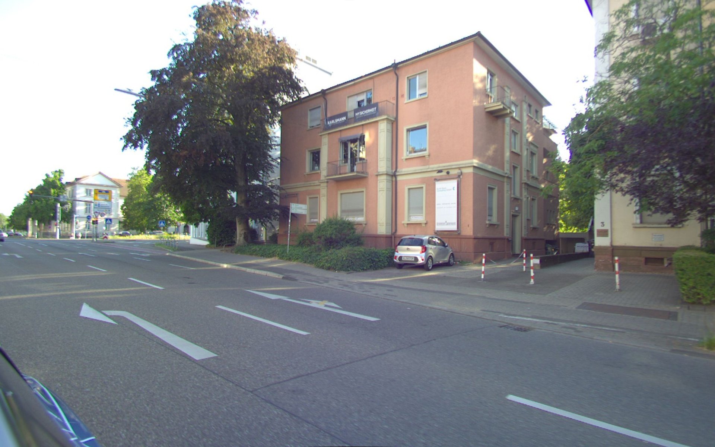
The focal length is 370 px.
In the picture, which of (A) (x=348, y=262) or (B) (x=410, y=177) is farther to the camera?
(B) (x=410, y=177)

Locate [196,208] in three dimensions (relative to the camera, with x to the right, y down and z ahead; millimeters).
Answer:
(-12809, -1112, 30537)

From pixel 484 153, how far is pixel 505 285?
10.5 metres

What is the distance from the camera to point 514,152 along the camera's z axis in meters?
23.2

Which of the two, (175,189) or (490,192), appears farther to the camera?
(175,189)

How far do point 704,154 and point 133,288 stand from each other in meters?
13.6

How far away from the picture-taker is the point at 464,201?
19.2m

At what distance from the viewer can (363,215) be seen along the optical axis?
22.9 m

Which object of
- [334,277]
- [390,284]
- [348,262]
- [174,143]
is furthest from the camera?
[174,143]

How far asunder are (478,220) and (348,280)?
933 centimetres

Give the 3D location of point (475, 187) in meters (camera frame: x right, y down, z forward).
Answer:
(6.36, -1.72, 19.15)

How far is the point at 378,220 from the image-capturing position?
22020 millimetres

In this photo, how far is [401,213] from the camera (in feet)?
71.6

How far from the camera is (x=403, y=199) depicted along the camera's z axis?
21.7 meters

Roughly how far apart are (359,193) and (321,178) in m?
3.49

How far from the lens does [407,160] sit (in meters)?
21.6

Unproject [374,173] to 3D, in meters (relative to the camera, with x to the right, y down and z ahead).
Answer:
(1.37, -2.84, 22.46)

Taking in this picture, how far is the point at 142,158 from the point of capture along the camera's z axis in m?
21.0

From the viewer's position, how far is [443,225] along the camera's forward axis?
19.6 m

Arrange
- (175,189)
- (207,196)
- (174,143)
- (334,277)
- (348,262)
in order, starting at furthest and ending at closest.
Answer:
(207,196) → (175,189) → (174,143) → (348,262) → (334,277)

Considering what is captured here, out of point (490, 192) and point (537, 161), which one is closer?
point (490, 192)

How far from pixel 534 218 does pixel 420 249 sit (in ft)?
49.8

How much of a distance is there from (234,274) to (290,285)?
4.36 m
